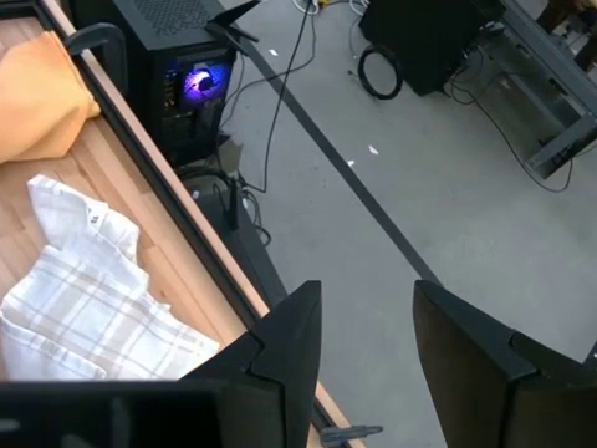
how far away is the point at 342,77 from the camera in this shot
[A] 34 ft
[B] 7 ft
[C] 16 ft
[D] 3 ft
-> B
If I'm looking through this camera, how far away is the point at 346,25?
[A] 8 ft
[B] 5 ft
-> A
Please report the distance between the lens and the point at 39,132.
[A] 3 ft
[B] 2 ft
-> B
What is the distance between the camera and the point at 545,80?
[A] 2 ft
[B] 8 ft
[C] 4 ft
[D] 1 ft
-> B
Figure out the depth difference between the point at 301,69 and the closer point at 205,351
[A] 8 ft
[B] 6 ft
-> B
